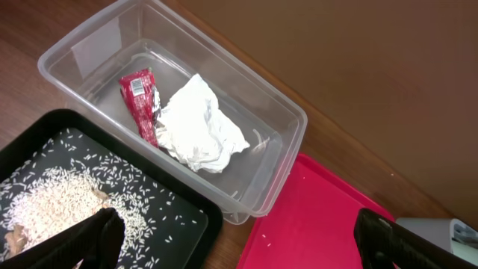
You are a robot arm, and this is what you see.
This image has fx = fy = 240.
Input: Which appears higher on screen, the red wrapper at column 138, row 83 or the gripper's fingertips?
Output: the red wrapper at column 138, row 83
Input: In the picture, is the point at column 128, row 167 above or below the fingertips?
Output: above
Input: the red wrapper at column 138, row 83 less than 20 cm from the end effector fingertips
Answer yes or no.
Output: no
